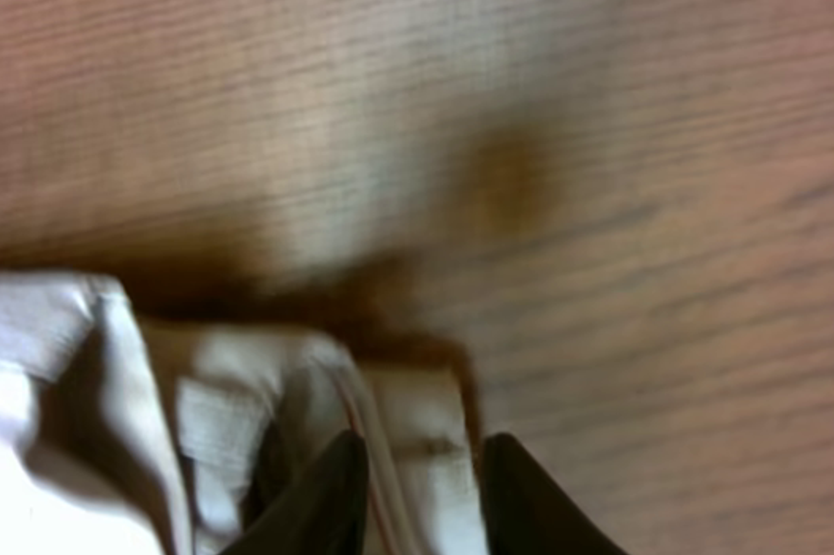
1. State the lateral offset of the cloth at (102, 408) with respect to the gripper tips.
Left by 8.2 centimetres.
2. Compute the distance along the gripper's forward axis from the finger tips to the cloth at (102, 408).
Approx. 3.2 centimetres.
